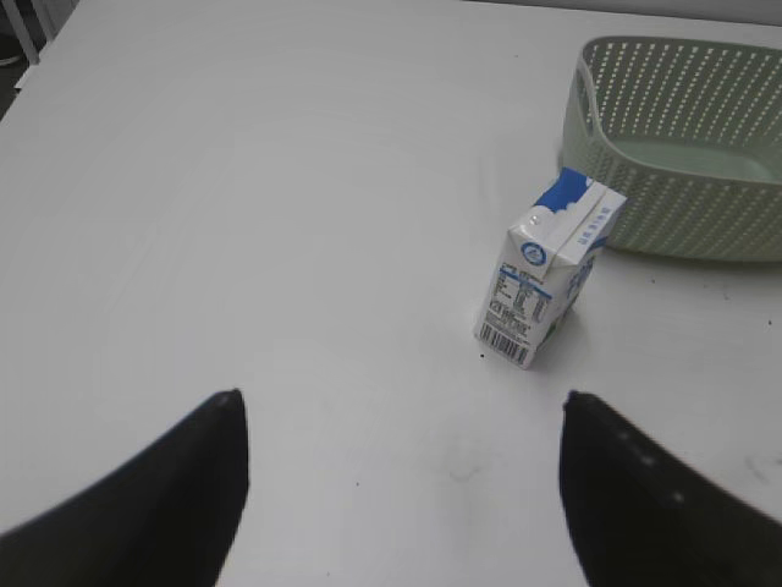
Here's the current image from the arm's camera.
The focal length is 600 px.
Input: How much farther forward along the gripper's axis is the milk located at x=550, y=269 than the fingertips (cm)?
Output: 18.1 cm.
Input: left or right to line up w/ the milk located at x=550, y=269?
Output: Right.
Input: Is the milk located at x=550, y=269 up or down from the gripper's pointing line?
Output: Down.
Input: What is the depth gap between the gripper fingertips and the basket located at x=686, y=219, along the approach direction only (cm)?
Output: 27.5 cm.
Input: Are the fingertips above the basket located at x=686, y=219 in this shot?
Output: No.
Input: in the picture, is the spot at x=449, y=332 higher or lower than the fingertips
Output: Higher.
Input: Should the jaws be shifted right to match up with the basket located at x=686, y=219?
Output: Yes.
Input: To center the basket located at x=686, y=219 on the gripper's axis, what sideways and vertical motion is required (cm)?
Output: 18.4 cm to the right and 3.1 cm down.
